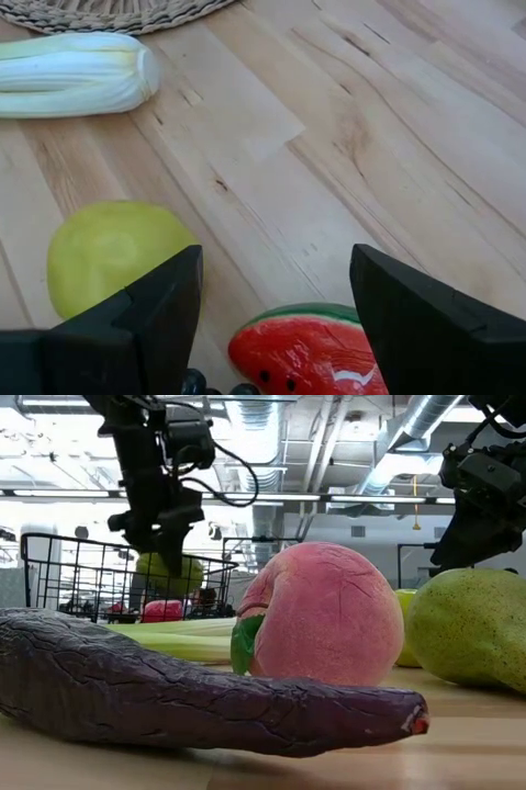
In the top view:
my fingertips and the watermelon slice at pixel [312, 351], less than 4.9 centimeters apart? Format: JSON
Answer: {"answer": false}
